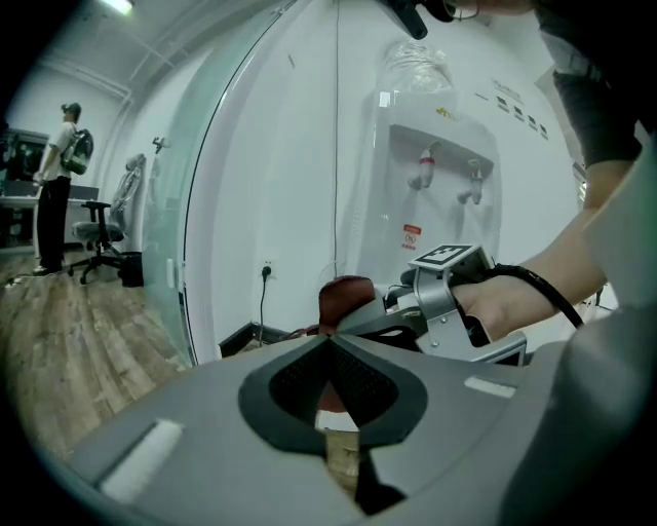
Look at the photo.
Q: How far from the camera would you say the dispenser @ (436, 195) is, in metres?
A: 0.249 m
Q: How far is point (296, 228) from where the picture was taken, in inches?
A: 22.5 in
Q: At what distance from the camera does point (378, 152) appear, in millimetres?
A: 223 mm
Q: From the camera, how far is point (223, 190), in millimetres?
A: 407 mm
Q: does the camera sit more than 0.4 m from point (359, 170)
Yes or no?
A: yes
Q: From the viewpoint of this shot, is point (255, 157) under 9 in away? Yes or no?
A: no
